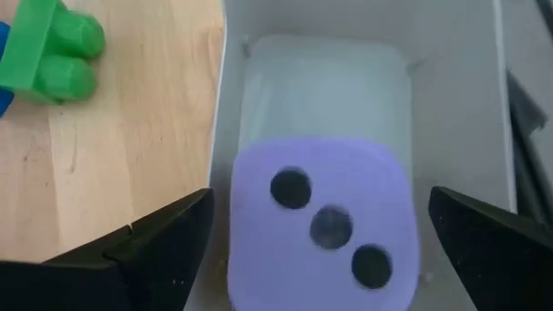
Which is positioned closer to the gripper's fingertips, the green block near (x=56, y=37) or the purple dotted die?
a) the green block
b) the purple dotted die
Answer: b) the purple dotted die
Is it more than 40 cm in a straight line from the gripper's fingertips to the blue block near (x=6, y=96)?
a) No
b) Yes
Answer: a) No
